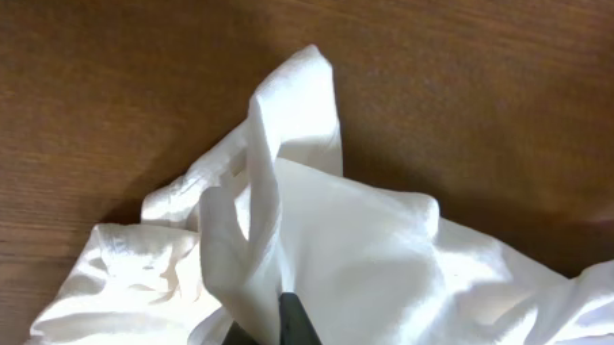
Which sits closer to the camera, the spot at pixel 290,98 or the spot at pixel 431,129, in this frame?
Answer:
The spot at pixel 290,98.
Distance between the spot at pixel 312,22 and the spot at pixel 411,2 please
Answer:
2.5 in.
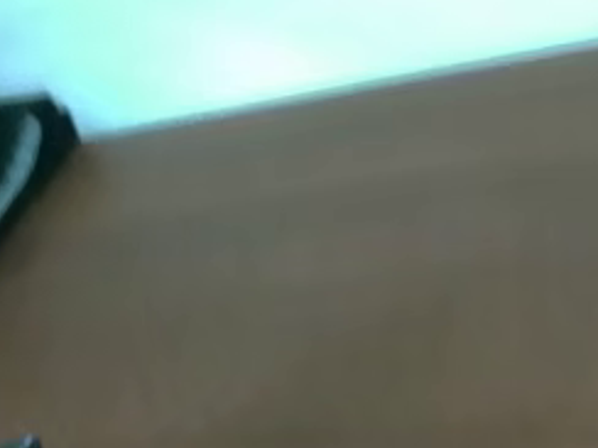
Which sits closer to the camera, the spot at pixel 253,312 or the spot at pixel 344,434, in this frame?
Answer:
The spot at pixel 344,434.
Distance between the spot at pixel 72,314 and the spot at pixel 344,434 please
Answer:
10.8 in.
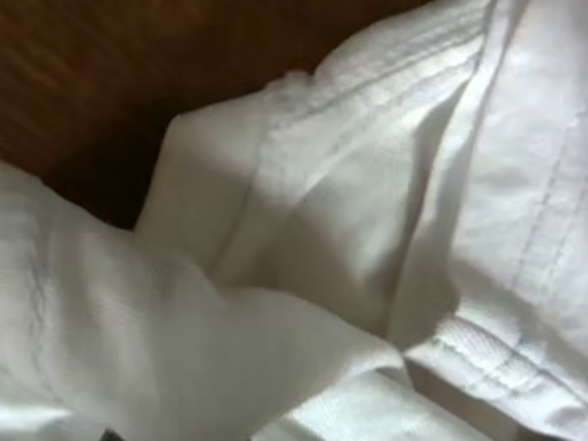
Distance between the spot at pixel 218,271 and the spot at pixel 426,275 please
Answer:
1.6 in.
